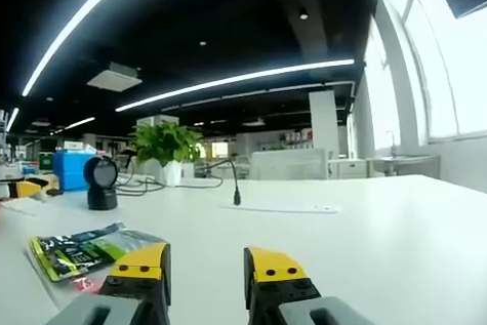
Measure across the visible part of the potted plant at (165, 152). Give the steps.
Physical size ≈ 29.0 cm
Edge pixels: (137, 151), (199, 155)
Apparent size = √((199 − 137)² + (155 − 151)²) = 62 px
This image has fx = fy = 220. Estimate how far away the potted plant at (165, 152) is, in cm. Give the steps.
Distance from the camera = focal length × physical size / apparent size = 220 × 29.0 / 62 = 102.9 cm
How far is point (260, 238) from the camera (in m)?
0.308
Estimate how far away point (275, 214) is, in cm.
43.2
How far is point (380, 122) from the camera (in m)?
2.672
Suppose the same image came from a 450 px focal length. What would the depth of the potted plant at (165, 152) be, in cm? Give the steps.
Distance from the camera = focal length × physical size / apparent size = 450 × 29.0 / 62 = 210.5 cm
